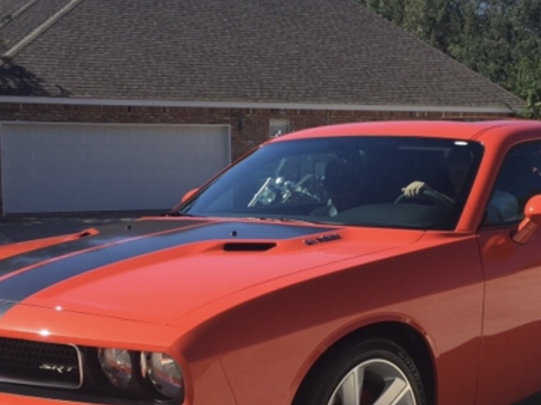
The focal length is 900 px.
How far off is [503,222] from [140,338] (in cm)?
189

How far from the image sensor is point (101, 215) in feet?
66.3

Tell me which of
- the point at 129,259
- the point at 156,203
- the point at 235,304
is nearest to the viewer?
the point at 235,304

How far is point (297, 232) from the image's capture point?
377cm

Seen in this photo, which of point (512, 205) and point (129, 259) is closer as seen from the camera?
point (129, 259)

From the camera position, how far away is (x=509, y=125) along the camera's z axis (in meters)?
4.39

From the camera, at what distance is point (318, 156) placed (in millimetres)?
4484

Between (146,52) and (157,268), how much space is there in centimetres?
1955

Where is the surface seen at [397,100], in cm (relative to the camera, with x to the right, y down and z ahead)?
(326, -261, 2298)

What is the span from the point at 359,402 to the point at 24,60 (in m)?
18.9

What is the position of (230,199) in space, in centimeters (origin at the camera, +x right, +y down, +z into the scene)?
(-19, -1, 454)

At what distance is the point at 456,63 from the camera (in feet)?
84.6

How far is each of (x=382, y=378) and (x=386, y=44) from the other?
23.2 m

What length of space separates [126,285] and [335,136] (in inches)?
75.7

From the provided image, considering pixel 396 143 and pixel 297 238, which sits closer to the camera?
pixel 297 238

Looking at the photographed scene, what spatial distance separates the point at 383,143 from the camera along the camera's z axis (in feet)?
14.4

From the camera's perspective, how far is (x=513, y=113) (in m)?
24.6

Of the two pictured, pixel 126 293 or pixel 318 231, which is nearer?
pixel 126 293

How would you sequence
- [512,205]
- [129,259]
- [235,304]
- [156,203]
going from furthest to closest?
[156,203] → [512,205] → [129,259] → [235,304]

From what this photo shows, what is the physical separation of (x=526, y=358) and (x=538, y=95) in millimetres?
31643

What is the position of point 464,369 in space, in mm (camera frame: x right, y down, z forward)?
(768, 660, 3498)

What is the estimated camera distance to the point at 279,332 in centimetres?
277

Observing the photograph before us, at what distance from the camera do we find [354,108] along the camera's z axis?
74.2 feet
